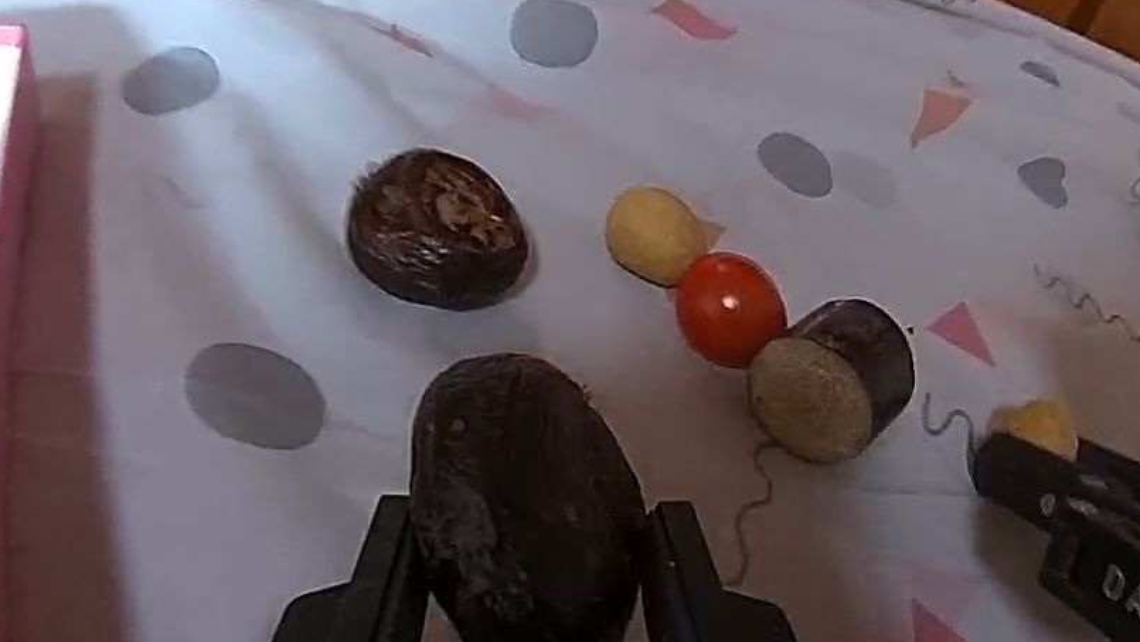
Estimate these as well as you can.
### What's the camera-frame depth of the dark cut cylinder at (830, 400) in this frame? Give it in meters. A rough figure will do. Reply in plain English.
From the viewpoint of this photo, the dark cut cylinder at (830, 400) is 0.19 m away.

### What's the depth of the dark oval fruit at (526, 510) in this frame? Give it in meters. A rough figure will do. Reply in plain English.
From the viewpoint of this photo, the dark oval fruit at (526, 510) is 0.10 m away.

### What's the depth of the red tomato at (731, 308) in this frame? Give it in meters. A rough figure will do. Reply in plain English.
From the viewpoint of this photo, the red tomato at (731, 308) is 0.21 m away.

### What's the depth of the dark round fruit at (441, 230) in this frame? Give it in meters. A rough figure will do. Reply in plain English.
From the viewpoint of this photo, the dark round fruit at (441, 230) is 0.20 m away.

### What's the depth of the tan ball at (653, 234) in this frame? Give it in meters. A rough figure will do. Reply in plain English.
From the viewpoint of this photo, the tan ball at (653, 234) is 0.23 m away.

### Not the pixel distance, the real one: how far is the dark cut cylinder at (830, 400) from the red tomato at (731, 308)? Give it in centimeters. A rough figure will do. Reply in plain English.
Measured in 3D, the distance from the dark cut cylinder at (830, 400) to the red tomato at (731, 308) is 4 cm.

